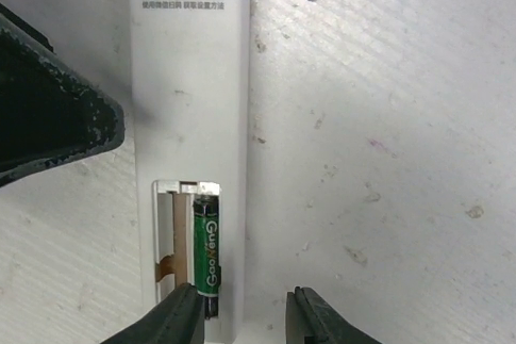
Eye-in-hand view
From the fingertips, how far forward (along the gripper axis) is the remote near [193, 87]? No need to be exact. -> 5 cm
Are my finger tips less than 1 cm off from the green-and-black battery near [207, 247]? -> no
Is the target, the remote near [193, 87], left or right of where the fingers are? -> left
